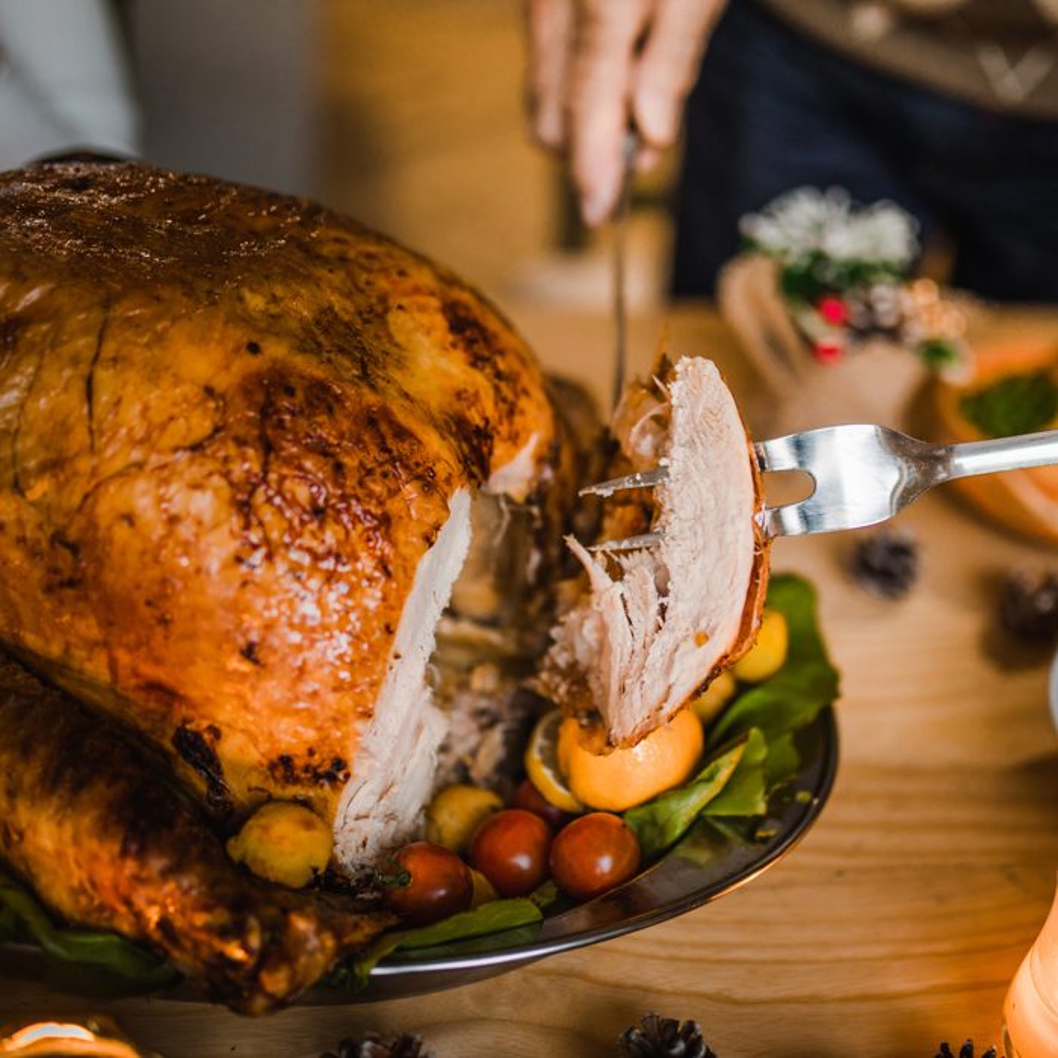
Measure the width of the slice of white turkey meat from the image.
That'd be about 0.064 meters.

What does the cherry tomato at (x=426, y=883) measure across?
I'd put it at 0.031 meters.

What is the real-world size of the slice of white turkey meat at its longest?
About 0.125 meters.

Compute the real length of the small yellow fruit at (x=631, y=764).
It's 0.048 meters long.

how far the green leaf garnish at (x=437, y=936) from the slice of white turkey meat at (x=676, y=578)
0.136 meters

